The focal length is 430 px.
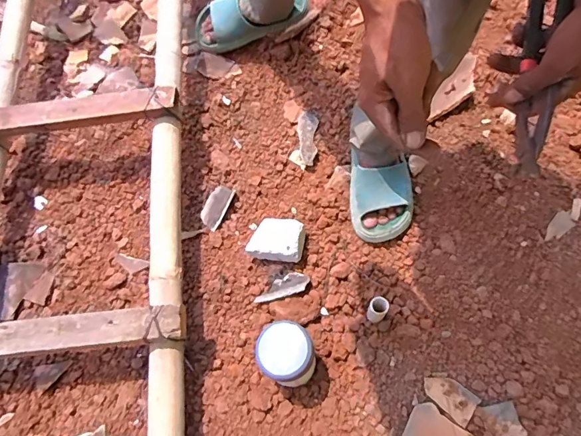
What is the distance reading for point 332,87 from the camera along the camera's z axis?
41.73 inches

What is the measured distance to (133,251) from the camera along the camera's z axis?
91.4 cm

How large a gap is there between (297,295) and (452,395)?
0.325m

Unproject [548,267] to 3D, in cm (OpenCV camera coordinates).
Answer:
(50.5, 9.7, 84.1)

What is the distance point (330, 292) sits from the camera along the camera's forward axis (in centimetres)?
83.4

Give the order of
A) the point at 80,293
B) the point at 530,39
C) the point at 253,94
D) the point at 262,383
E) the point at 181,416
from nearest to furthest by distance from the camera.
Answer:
the point at 530,39
the point at 181,416
the point at 262,383
the point at 80,293
the point at 253,94

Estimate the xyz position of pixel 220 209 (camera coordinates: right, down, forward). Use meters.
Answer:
(-0.152, -0.019, 0.931)

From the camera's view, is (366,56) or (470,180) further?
(470,180)

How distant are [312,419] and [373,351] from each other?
0.162 meters

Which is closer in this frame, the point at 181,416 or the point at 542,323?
the point at 181,416

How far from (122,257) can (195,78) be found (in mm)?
496

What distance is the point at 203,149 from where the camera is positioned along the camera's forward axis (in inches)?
39.58

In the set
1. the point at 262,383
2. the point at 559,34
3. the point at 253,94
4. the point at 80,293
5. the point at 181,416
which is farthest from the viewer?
the point at 253,94

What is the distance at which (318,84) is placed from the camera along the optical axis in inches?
42.17

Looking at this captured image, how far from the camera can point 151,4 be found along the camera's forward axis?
48.90 inches

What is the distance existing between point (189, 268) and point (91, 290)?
20.1cm

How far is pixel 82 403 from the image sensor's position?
793mm

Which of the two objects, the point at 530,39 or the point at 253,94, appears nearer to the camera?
the point at 530,39

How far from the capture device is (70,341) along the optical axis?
709mm

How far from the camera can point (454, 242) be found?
0.870 metres

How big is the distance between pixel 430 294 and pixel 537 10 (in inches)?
21.09

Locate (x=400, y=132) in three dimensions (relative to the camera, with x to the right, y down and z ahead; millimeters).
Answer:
(104, -81, 408)

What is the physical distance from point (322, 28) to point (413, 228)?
605mm
